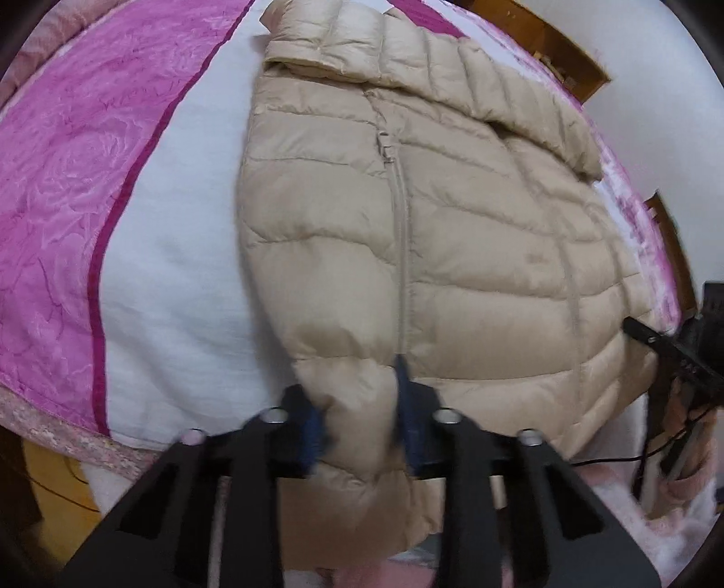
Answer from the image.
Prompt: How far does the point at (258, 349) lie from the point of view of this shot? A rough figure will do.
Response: 11cm

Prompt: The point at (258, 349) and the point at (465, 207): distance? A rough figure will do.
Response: 13cm

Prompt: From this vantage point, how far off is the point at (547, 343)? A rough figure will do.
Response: 14cm

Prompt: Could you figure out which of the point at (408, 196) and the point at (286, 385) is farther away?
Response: the point at (408, 196)

